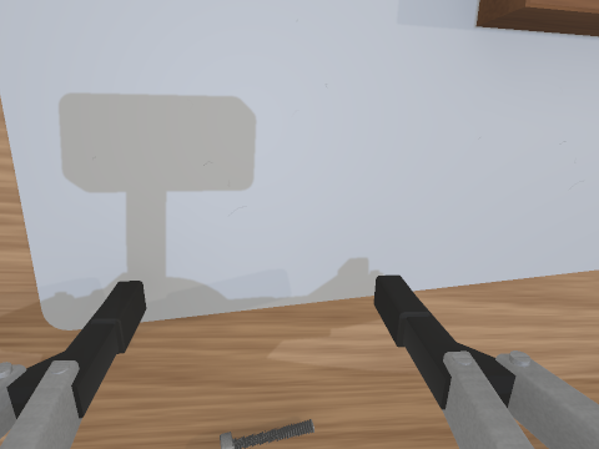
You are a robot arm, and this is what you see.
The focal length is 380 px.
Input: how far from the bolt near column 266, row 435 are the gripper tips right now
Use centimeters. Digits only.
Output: 7.7
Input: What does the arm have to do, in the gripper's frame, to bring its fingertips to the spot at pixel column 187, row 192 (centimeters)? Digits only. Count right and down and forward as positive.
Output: [-2.9, -3.5, +1.9]
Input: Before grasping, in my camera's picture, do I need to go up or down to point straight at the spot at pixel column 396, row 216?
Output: up
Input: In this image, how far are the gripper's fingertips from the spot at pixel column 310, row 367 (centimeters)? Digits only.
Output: 5.8
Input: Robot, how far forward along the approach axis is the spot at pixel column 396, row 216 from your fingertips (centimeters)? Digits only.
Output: 3.0
